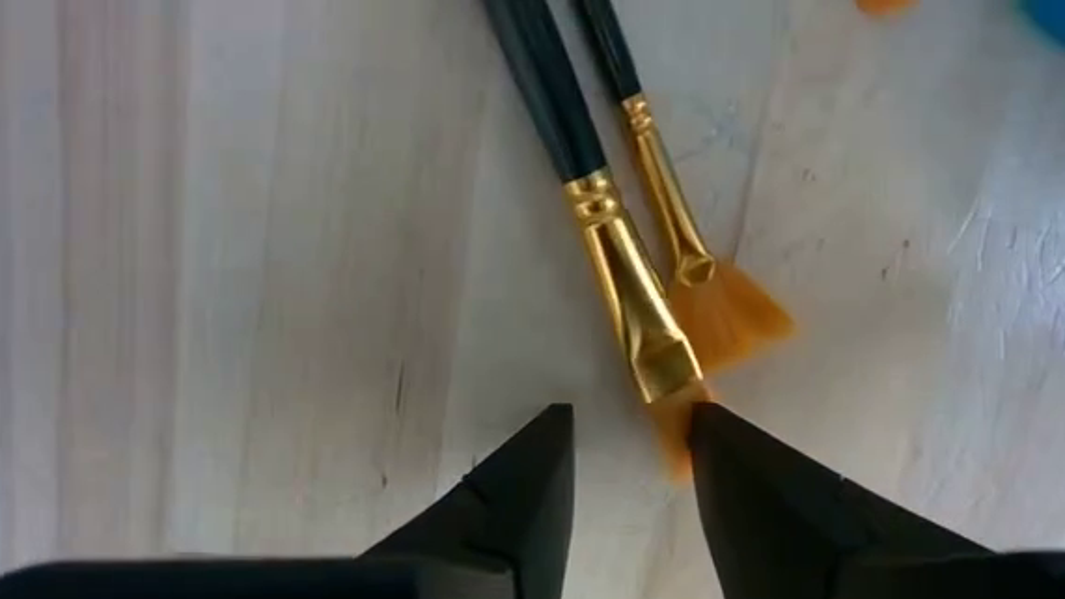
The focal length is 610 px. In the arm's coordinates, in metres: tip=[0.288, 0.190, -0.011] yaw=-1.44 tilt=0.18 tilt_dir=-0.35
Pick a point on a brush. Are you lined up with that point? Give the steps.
Brush: at (651, 338)
Going straight down, the gripper lands at: (646, 434)
Error right in the picture ≈ -0.002 m
Error up in the picture ≈ 0.018 m
Picture right, in the arm's axes = (cos(yaw), sin(yaw)) = (cos(-1.44), sin(-1.44)) = (0.130, -0.991)
Picture up, in the arm's axes = (-sin(yaw), cos(yaw)) = (0.991, 0.130)
Move = error right · picture right + error up · picture up = -0.002 · (0.130, -0.991) + 0.018 · (0.991, 0.130) = (0.018, 0.004) m
Target = tip + move = (0.288, 0.190) + (0.018, 0.004) = (0.306, 0.194) m
Length of the move = √(0.018² + 0.004²) = 0.018 m
Lined up (within 0.02 m)? 0.018 < 0.02, so yes
